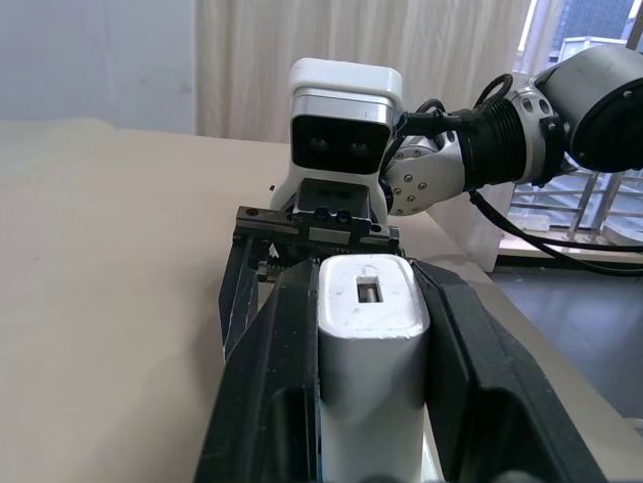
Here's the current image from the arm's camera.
the spot at pixel x=335, y=29 camera depth:
107.2 cm
Distance (the white charger at x=369, y=349, the spot at pixel x=443, y=64):
121.1 cm
the spot at pixel x=196, y=308 / the spot at pixel x=263, y=29 distance:
103.7 cm
